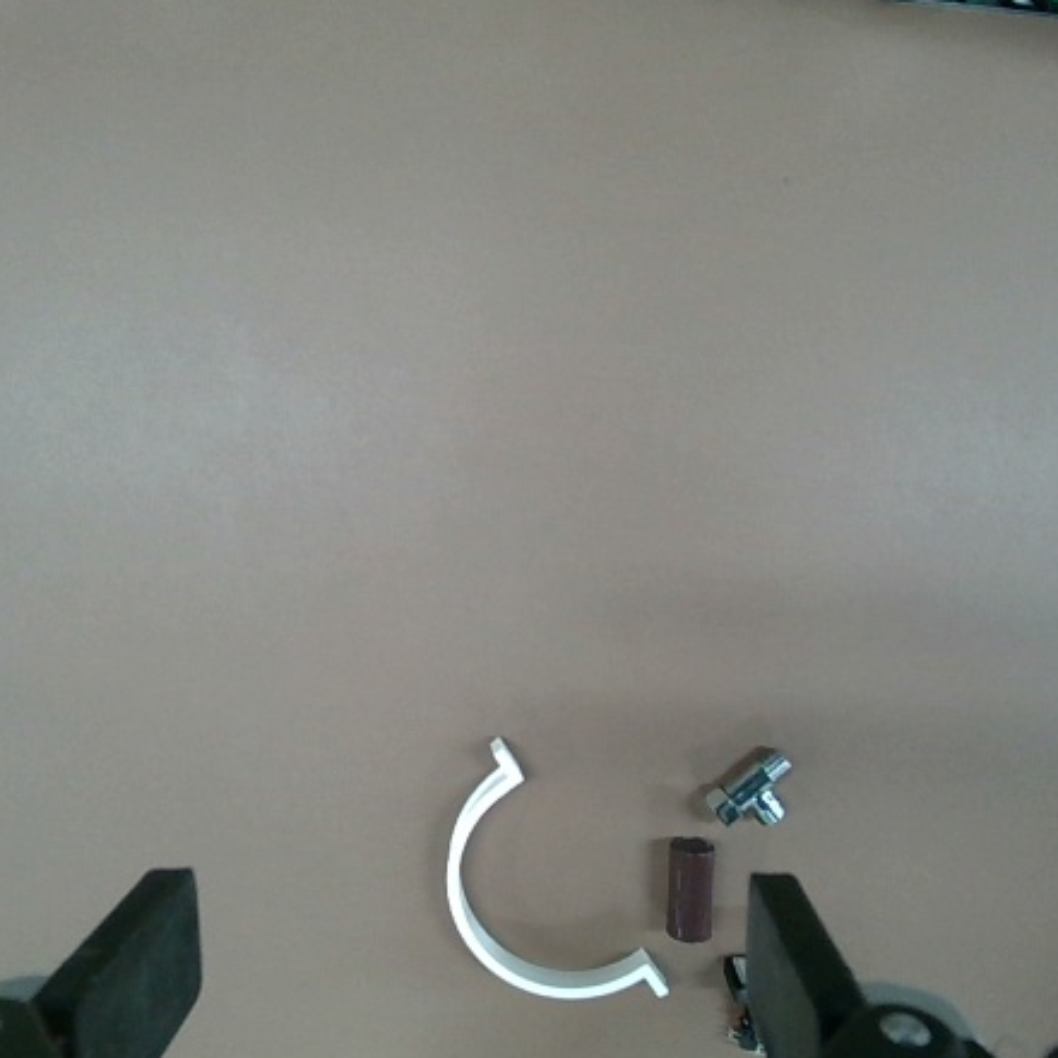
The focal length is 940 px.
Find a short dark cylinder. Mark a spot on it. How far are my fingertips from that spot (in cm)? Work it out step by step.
Where the fingertips would meet: pixel (473, 925), depth ≈ 16.4 cm
Short dark cylinder: pixel (693, 857), depth ≈ 59.7 cm
Ahead = object depth - fingertip depth = 59.7 - 16.4 = 43.3 cm
Right of the fingertips ≈ 11.4 cm
Down from the fingertips ≈ 12.0 cm
Straight-line distance = sqrt(ahead^2 + right^2 + down^2) = sqrt(43.3^2 + 11.4^2 + 12.0^2) = 46.4 cm
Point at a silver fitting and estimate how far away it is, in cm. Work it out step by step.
Pixel: (746, 789)
Opposite edges: (724, 821), (790, 765)
Span in pixels = sqrt((790 - 724)^2 + (821 - 765)^2) = 87 px
Actual span ≈ 5.6 cm
Distance = focal length * actual span / span in pixels = 940 * 5.6 / 87 = 60.5 cm
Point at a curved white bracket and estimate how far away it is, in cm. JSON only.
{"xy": [542, 982], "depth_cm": 60.2}
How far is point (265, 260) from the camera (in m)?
0.58
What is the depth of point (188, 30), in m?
0.57
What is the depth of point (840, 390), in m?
0.60
